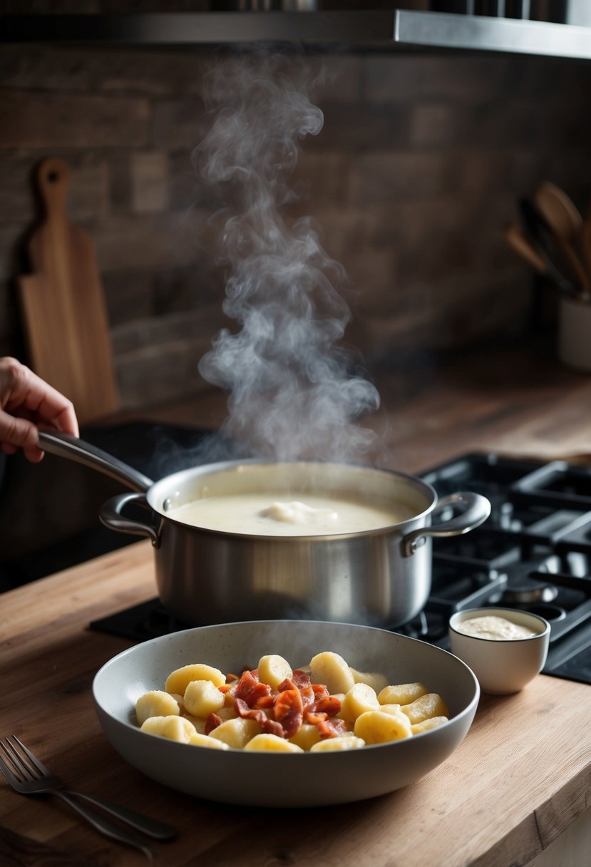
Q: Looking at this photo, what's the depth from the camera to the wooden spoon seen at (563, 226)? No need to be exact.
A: 259 cm
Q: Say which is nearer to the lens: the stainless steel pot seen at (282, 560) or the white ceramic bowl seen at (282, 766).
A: the white ceramic bowl
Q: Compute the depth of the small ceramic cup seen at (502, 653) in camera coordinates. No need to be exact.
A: 123 cm
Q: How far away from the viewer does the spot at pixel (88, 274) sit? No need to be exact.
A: 199 cm
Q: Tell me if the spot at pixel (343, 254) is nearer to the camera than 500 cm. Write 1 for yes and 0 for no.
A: 1
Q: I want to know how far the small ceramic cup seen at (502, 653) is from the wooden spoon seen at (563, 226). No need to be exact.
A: 148 cm
